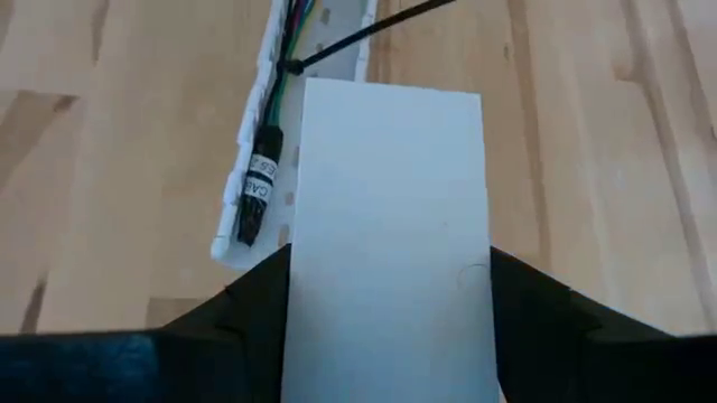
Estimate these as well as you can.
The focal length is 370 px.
Input: Along the tool's pointing axis, how far past the tip is the black labelled sleeve?
Output: Something like 8.1 cm.
Input: how far is the thin black strip at 382,25 off the gripper line vertically in the hand cam
Output: That's 8.1 cm up, gripper frame.
Input: For the fingertips to meet the flat white strip at 385,202, what sideways, vertical and forward/back shift is required?
Output: I'd say 0.4 cm to the left, 2.4 cm up and 1.2 cm back.
Input: Give the vertical distance between the gripper's pointing direction and the black labelled sleeve in the hand-mounted camera view.
Output: 0.2 cm up relative to the gripper axis.
Input: How far to go forward till I'm level with the thin black strip at 382,25?
Output: Roughly 17.1 cm ahead of the tips.
Input: how much do we shift the wrist sideways to center the fingers on the black labelled sleeve
Output: About 6.1 cm to the left, I think.
